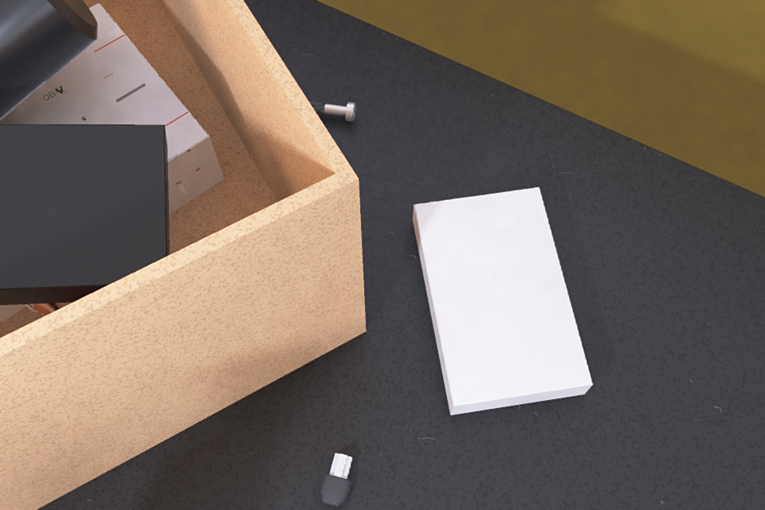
(1) Looking at this photo, what's the depth of the spot at pixel 604,353, in inches?
Solution: 23.1 inches
(2) Quick one: depth of the box near 499,301, in inches?
Solution: 22.6 inches
(3) Could you work out the distance between the box near 499,301 and the bolt near 336,109, in inches?
Solution: 8.3 inches
(4) Distance from the plug near 336,481 to the spot at pixel 444,14, in inches?
Solution: 26.7 inches
(5) Depth check: which is nearer the camera, the bolt near 336,109 or the plug near 336,481?
Solution: the plug
(6) How far is the spot at pixel 37,25 from me, looking through this camera, in inches?
Solution: 20.0 inches
